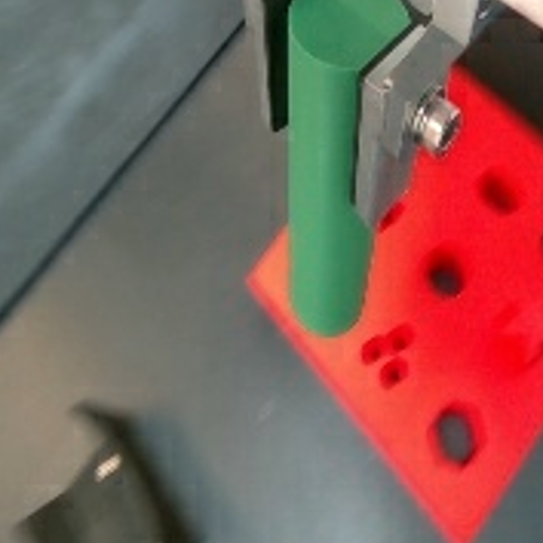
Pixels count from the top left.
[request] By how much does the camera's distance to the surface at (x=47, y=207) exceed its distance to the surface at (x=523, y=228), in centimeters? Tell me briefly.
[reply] Just about 16.2 centimetres.
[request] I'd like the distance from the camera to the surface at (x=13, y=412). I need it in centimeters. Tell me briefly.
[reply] Looks like 51.3 centimetres.
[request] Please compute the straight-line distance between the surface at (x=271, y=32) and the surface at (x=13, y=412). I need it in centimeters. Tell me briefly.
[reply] About 48.8 centimetres apart.
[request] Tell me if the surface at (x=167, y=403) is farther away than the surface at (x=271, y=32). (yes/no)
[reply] yes
